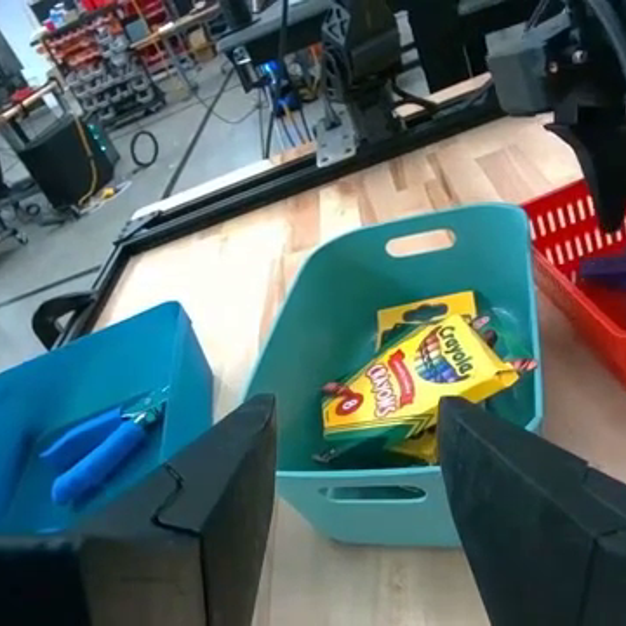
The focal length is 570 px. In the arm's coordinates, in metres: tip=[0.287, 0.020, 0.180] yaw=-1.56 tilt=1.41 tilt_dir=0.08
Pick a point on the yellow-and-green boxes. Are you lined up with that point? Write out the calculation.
Yellow-and-green boxes: pixel (421, 376)
Going straight down, the gripper lands: below the picture
Gap right in the picture: about 0.009 m
Gap up in the picture: about 0.157 m
Picture right, in the arm's axes = (cos(yaw), sin(yaw)) = (cos(-1.56), sin(-1.56)) = (0.011, -1.000)
Picture up, in the arm's axes = (-sin(yaw), cos(yaw)) = (1.000, 0.011)
Move = gap right * picture right + gap up * picture up = 0.009 * (0.011, -1.000) + 0.157 * (1.000, 0.011) = (0.157, -0.007) m
New position = tip + move = (0.287, 0.020) + (0.157, -0.007) = (0.444, 0.013) m
Length of the move = sqrt(0.157^2 + (-0.007)^2) = 0.157 m
Lined up (within 0.02 m)? 0.157 >= 0.02, so no
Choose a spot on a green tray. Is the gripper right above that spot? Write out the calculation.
Green tray: pixel (336, 331)
Going straight down, the gripper lands: below the picture
Gap right in the picture: about -0.037 m
Gap up in the picture: about 0.241 m
Picture right, in the arm's axes = (cos(yaw), sin(yaw)) = (cos(-1.56), sin(-1.56)) = (0.011, -1.000)
Picture up, in the arm's axes = (-sin(yaw), cos(yaw)) = (1.000, 0.011)
Move = gap right * picture right + gap up * picture up = -0.037 * (0.011, -1.000) + 0.241 * (1.000, 0.011) = (0.241, 0.040) m
New position = tip + move = (0.287, 0.020) + (0.241, 0.040) = (0.528, 0.060) m
Length of the move = sqrt(0.241^2 + 0.040^2) = 0.244 m
Lined up (within 0.02 m)? 0.244 >= 0.02, so no
